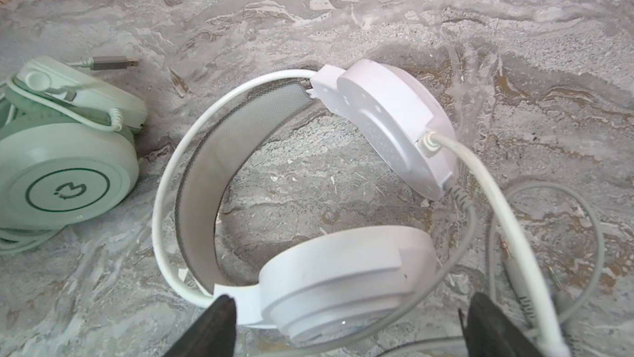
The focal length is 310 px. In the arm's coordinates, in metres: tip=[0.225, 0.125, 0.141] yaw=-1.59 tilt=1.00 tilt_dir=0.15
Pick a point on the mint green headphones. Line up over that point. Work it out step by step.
Mint green headphones: at (46, 165)
Where the gripper would land: (374, 312)
Gap right in the picture ≈ -0.246 m
Gap up in the picture ≈ 0.095 m
Picture right, in the arm's axes = (cos(yaw), sin(yaw)) = (cos(-1.59), sin(-1.59)) = (-0.019, -1.000)
Picture up, in the arm's axes = (-sin(yaw), cos(yaw)) = (1.000, -0.019)
Move = gap right · picture right + gap up · picture up = -0.246 · (-0.019, -1.000) + 0.095 · (1.000, -0.019) = (0.100, 0.244) m
Goal = tip + move = (0.225, 0.125) + (0.100, 0.244) = (0.325, 0.369) m
Distance to move = √(0.100² + 0.244²) = 0.264 m
Already lined up (within 0.02 m)? 0.264 ≥ 0.02, so no
